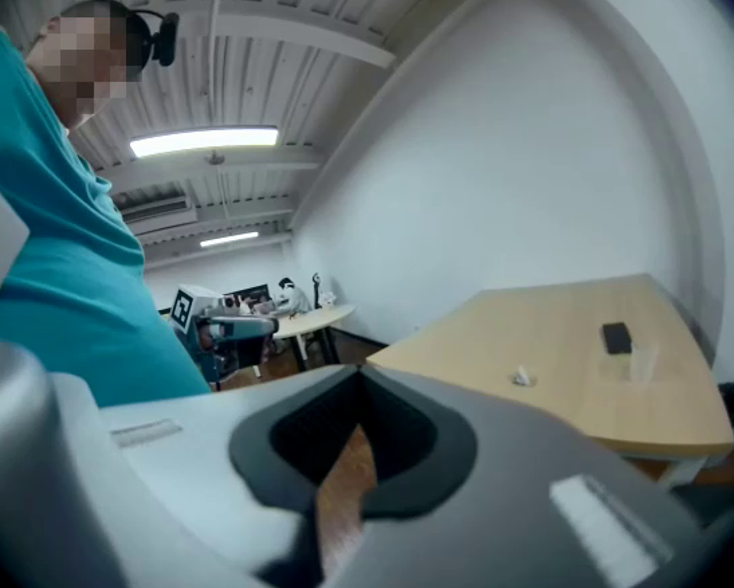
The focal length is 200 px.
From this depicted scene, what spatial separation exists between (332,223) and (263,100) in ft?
6.127

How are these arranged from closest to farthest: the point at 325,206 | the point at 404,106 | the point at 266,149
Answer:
the point at 404,106 → the point at 266,149 → the point at 325,206

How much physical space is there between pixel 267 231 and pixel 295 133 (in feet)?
11.594

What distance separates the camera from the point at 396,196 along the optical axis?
5.624 feet

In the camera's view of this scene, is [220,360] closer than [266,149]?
Yes

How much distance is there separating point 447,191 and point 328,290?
116.12 inches

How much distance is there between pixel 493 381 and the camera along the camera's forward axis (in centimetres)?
45.4

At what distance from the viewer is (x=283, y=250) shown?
5.321 meters

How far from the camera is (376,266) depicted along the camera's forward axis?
2.324m

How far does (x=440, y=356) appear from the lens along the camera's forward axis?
0.671 metres

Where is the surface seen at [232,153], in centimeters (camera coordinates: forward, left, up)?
(176.9, 159.3, 163.7)

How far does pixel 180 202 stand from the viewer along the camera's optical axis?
7.154 feet

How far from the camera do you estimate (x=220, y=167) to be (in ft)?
5.631

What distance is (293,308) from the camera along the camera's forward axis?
3038 millimetres

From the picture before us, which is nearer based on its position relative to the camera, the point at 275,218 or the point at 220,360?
the point at 220,360

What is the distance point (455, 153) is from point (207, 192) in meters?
3.804

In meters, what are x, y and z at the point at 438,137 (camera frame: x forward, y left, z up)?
(1.172, -0.532, 1.111)

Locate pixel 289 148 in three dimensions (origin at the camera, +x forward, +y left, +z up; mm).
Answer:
(2176, 1033, 1931)

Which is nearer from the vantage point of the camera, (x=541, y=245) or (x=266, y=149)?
(x=541, y=245)

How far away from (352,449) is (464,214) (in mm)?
1742

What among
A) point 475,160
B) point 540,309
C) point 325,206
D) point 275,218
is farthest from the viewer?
point 275,218

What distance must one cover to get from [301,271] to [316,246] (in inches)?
63.27

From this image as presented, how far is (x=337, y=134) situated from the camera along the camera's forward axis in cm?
192.3
